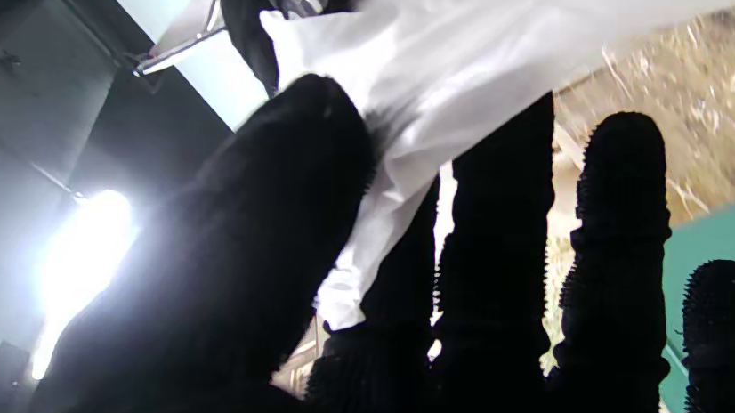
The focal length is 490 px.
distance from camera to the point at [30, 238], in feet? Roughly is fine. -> roughly 9 ft
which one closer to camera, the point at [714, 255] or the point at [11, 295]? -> the point at [714, 255]
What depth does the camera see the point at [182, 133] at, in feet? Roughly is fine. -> roughly 11 ft
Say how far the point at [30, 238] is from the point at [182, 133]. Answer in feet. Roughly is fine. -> roughly 4 ft
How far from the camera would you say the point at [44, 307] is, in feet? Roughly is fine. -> roughly 9 ft
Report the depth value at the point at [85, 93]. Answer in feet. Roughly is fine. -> roughly 11 ft
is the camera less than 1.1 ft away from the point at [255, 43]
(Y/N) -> Y
